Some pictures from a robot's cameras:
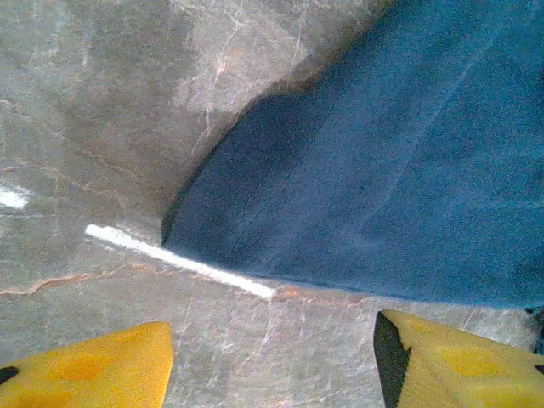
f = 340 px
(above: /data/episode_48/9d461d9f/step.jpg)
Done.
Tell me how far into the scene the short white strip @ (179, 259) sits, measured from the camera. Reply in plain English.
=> The depth is 0.137 m.
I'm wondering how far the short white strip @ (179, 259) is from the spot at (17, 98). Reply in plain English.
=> 0.077 m or so.
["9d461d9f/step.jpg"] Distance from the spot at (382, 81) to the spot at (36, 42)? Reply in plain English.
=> It comes to 0.116 m.
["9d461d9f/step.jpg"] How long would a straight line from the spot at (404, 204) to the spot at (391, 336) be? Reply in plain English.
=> Straight line: 0.092 m.
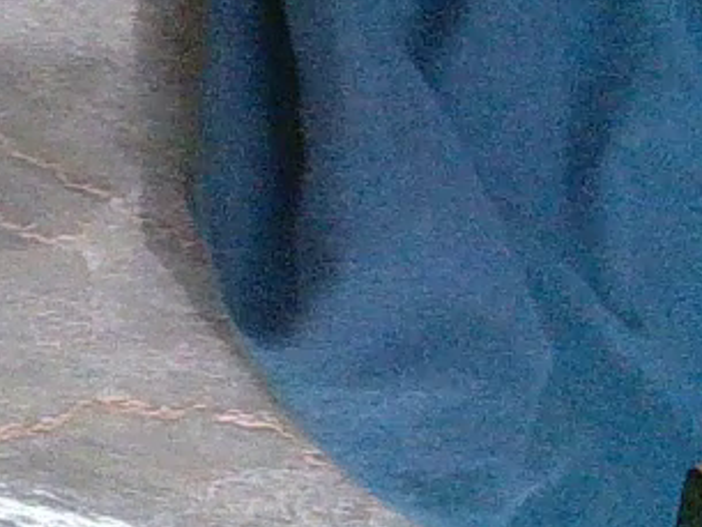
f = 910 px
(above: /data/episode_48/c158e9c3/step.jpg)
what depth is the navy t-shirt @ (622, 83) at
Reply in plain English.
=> Around 0.204 m.
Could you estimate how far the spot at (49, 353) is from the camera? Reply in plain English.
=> That's 0.159 m.
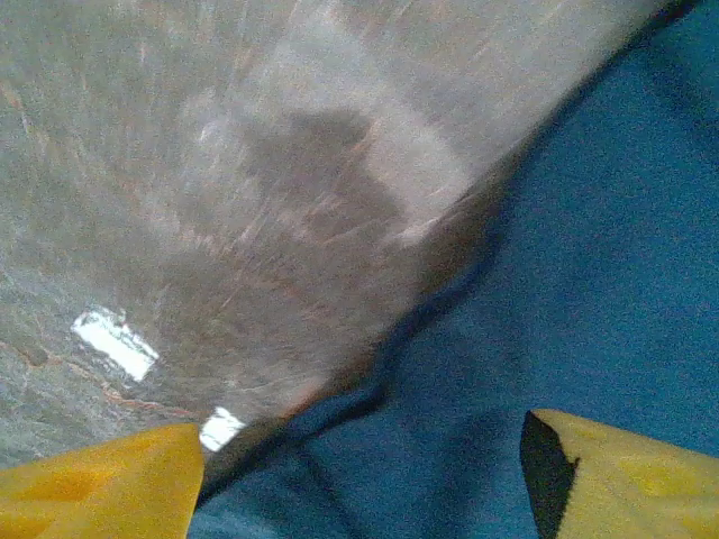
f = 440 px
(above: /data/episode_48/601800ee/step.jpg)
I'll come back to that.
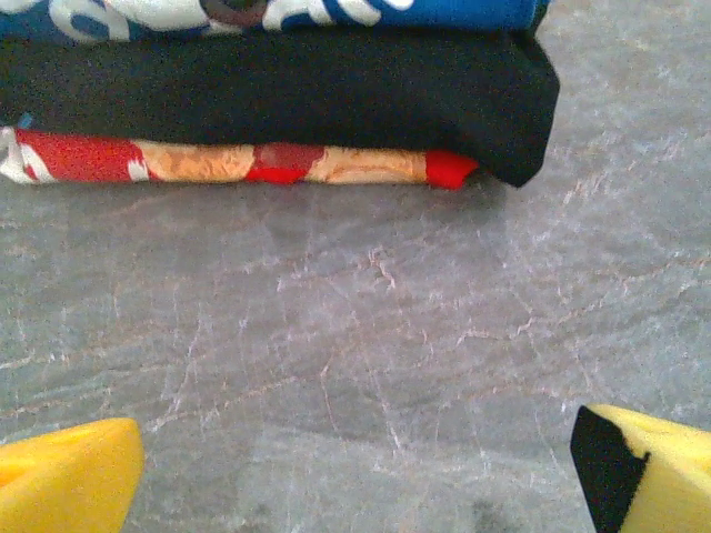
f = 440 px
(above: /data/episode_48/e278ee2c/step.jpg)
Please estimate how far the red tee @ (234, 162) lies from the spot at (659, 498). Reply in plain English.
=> Just about 0.190 m.
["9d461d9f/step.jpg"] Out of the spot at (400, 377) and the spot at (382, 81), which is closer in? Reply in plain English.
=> The spot at (400, 377).
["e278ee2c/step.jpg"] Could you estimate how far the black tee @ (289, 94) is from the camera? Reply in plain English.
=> Around 0.173 m.
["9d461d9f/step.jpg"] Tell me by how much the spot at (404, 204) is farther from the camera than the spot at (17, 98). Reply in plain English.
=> Close to 0.062 m.
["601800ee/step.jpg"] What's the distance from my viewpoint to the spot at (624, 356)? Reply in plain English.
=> Its depth is about 0.122 m.
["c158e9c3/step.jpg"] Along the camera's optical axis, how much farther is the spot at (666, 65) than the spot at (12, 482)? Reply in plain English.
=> Around 0.046 m deeper.
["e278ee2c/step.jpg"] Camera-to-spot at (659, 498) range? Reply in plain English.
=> That's 0.069 m.
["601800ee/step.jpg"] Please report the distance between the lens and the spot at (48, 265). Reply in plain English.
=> Maybe 0.104 m.
